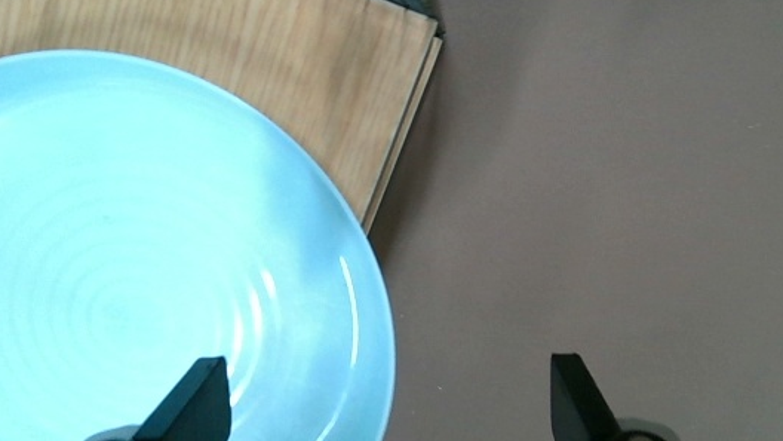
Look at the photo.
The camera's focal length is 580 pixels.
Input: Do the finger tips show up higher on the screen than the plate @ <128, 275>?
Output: No.
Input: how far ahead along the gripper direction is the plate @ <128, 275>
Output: Roughly 0.027 meters.
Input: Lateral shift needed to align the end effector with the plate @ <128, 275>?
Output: Left by 0.087 meters.
